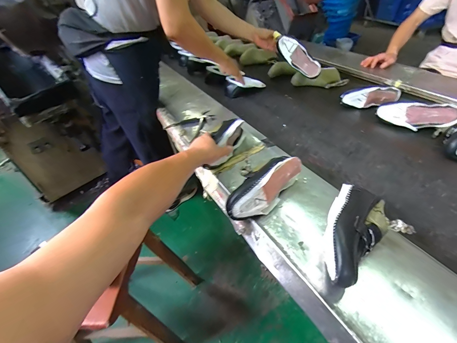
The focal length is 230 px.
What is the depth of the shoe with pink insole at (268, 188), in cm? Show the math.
Edge pixels: (232, 219), (297, 157)
True size parallel to the image plane ≈ 21.1 cm
Size in pixels = sqrt((297 - 232)^2 + (219 - 157)^2) = 90 px
Distance = focal length * true size / size in pixels = 230 * 21.1 / 90 = 53.9 cm
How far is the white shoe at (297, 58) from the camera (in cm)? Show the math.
Edge pixels: (274, 32), (316, 77)
True size parallel to the image plane ≈ 26.0 cm
Size in pixels = sqrt((316 - 274)^2 + (77 - 32)^2) = 62 px
Distance = focal length * true size / size in pixels = 230 * 26.0 / 62 = 96.5 cm
